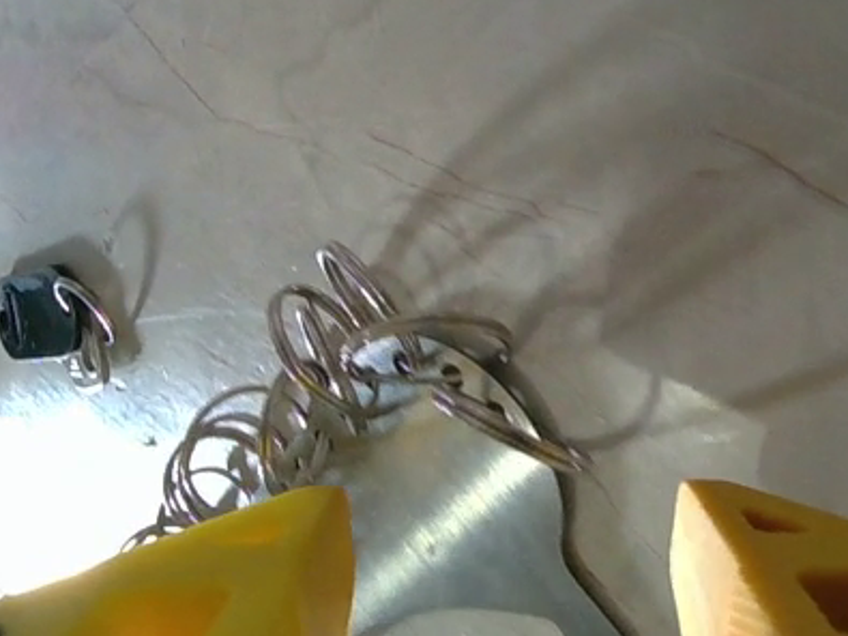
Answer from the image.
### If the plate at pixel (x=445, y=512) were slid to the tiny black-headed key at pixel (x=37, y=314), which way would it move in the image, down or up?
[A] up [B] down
[A]

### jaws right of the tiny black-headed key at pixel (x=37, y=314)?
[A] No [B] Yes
[B]

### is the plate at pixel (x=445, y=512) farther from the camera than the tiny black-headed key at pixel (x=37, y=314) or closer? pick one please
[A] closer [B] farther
[A]

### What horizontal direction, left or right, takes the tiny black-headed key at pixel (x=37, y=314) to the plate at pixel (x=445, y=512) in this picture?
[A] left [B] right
[B]

